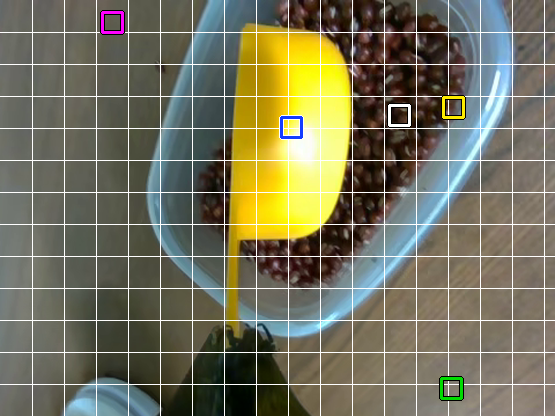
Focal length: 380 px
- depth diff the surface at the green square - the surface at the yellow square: 2.7 in
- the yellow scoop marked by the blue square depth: 4.1 in
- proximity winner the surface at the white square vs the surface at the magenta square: The surface at the white square
